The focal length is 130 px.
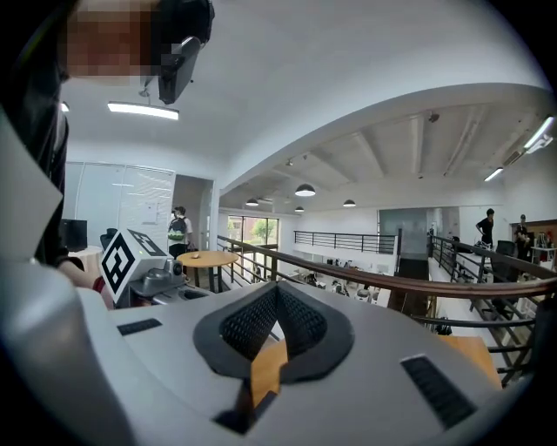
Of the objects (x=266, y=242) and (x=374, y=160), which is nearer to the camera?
(x=374, y=160)

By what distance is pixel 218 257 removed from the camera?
1.840 m

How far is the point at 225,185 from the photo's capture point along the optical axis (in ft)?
8.546

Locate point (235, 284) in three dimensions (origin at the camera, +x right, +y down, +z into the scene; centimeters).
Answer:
(-83.3, 119.9, 220.4)

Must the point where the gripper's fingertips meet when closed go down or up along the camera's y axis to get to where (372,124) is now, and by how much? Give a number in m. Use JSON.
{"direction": "up", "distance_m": 0.783}

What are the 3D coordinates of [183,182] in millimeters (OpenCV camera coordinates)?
(-2214, -824, 2542)

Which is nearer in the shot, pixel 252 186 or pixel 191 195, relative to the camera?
pixel 191 195

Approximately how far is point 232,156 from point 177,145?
128.6cm

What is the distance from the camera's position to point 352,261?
609.2 cm

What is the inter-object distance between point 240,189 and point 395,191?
6.590 m

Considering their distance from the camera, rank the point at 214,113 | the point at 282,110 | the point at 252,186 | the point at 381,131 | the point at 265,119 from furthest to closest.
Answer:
1. the point at 252,186
2. the point at 381,131
3. the point at 214,113
4. the point at 265,119
5. the point at 282,110

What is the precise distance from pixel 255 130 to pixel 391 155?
4192 millimetres

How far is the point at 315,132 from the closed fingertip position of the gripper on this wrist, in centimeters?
123.4

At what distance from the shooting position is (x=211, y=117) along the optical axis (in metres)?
2.158

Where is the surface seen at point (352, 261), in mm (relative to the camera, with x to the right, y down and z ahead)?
(3643, 2174, 6047)

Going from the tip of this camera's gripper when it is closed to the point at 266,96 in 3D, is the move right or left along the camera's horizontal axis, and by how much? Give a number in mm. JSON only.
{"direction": "left", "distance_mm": 226}

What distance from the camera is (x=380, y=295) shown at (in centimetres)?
302.4

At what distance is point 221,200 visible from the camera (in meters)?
5.097

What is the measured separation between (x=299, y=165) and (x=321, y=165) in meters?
0.767

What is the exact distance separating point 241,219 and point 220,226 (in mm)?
1221

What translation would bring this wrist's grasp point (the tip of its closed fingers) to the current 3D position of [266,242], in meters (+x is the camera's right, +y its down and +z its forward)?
(-0.805, 1.304, 7.349)

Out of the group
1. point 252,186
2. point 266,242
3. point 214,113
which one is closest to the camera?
point 214,113

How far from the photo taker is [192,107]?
71.28 inches

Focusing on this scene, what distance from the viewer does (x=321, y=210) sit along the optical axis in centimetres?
696.8

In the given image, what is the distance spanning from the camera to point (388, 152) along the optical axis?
10.395 ft

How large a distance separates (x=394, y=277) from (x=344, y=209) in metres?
6.198

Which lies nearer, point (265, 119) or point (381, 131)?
point (265, 119)
